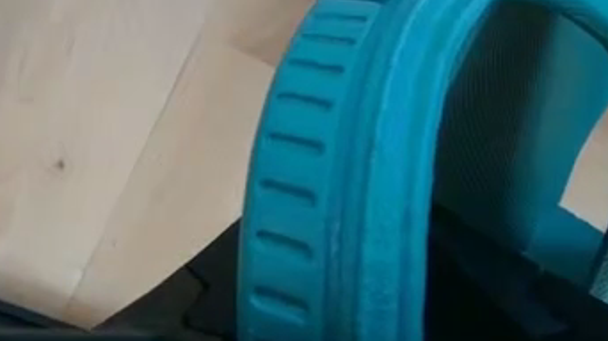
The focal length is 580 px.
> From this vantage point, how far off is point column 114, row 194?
about 28.9 centimeters
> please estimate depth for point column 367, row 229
about 6.4 centimeters
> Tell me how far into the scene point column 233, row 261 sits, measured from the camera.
about 7.7 centimeters
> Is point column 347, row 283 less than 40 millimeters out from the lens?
no
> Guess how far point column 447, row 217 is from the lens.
about 9.2 centimeters
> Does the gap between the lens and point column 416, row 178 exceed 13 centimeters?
no
